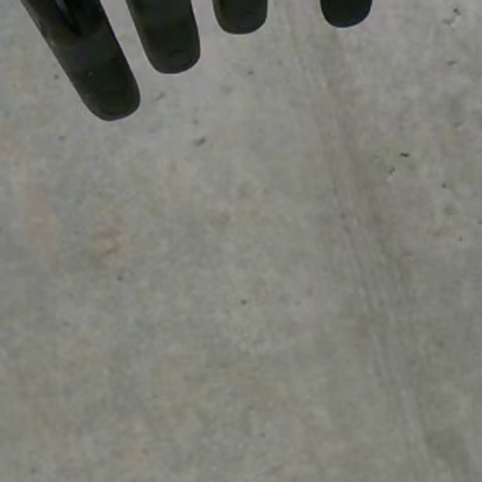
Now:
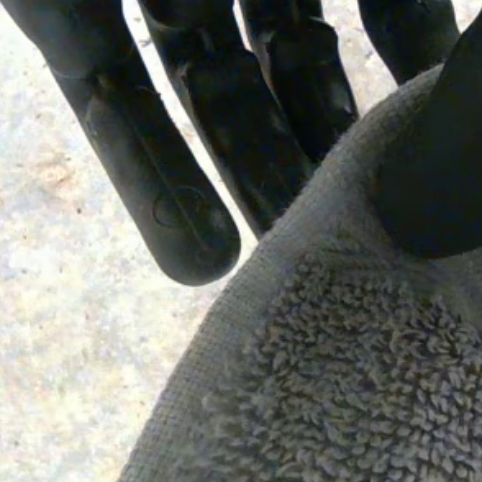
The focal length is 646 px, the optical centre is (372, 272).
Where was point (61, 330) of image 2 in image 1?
[87, 378]
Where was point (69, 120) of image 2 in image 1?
[124, 200]
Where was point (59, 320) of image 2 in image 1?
[88, 370]
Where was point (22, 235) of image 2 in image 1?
[69, 293]
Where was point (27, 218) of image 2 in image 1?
[75, 279]
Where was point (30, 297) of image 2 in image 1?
[67, 346]
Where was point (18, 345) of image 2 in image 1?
[50, 386]
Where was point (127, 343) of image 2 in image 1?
[141, 397]
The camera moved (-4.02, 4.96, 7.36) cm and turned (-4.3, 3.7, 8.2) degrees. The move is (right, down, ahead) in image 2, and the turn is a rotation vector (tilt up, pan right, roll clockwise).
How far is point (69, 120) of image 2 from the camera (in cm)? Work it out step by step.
Same point in image 1: (124, 200)
Lens distortion: small
Without the rotation = (124, 200) rotated by (4.3, -3.7, -8.2) degrees = (61, 189)
Disparity in y = 189 − 120 = 69 px
Pixels from centre = 189 − 272 = -83 px
Depth = (focal length × move down − pixels from centre × move ahead) / disparity = (646 × 4.96 − (-83) × 7.36) / 69 = (3204.16 − (-610.88)) / 69 = 3815.04 / 69 = 55.3 cm
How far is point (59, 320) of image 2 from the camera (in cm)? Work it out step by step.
Same point in image 1: (88, 370)
Lens distortion: small
Without the rotation = (88, 370) rotated by (4.3, -3.7, -8.2) degrees = (54, 366)
Disparity in y = 366 − 320 = 46 px
Pixels from centre = 366 − 272 = 94 px
Depth = (focal length × move down − pixels from centre × move ahead) / disparity = (646 × 4.96 − 94 × 7.36) / 46 = (3204.16 − 691.84) / 46 = 2512.32 / 46 = 54.6 cm
